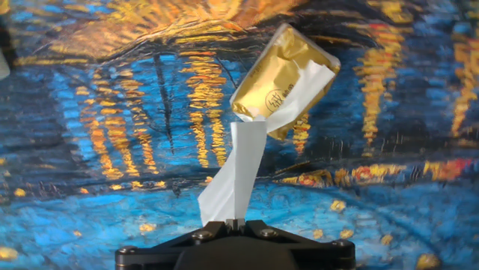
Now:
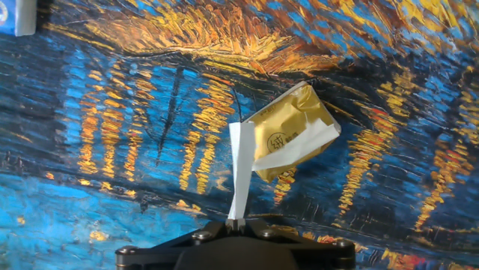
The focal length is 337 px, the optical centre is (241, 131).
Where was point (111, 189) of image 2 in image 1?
[141, 186]
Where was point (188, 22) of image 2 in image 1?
[144, 6]
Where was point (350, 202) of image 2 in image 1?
[375, 129]
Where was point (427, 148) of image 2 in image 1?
[444, 47]
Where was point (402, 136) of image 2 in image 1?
[411, 44]
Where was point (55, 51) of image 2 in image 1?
[36, 82]
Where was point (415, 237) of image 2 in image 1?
[454, 142]
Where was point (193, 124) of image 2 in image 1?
[191, 105]
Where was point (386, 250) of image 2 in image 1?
[426, 162]
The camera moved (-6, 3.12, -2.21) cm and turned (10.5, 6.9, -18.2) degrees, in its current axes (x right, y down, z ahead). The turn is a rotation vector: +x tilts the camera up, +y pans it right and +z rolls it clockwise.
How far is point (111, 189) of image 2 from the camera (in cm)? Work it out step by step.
Match in image 1: (141, 186)
Lens distortion: small
With the camera's turn undone = (141, 186) rotated by (-10.5, -6.9, 18.2) degrees = (67, 211)
Parallax in x = 67 - 111 = -44 px
Pixels from centre = 67 - 241 = -174 px
Depth = (focal length × move right - pixels from centre × move ahead) / parallax = (337 × (-6) - (-174) × (-2.21)) / (-44) = (-2022 - 384.54) / (-44) = -2406.54 / (-44) = 54.7 cm
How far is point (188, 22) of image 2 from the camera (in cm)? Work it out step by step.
Match in image 1: (144, 6)
Lens distortion: small
With the camera's turn undone = (144, 6) rotated by (-10.5, -6.9, 18.2) degrees = (140, 39)
Parallax in x = 140 - 188 = -48 px
Pixels from centre = 140 - 241 = -101 px
Depth = (focal length × move right - pixels from centre × move ahead) / parallax = (337 × (-6) - (-101) × (-2.21)) / (-48) = (-2022 - 223.21) / (-48) = -2245.21 / (-48) = 46.8 cm
